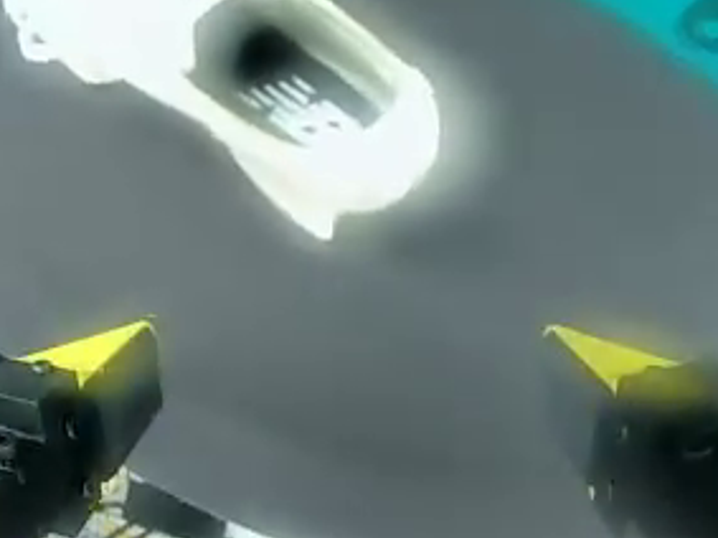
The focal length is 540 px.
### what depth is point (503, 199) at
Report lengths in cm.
30.4 centimetres

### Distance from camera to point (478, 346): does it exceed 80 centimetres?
no

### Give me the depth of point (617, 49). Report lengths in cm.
30.8 centimetres

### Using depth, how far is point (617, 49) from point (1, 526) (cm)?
38.1 centimetres

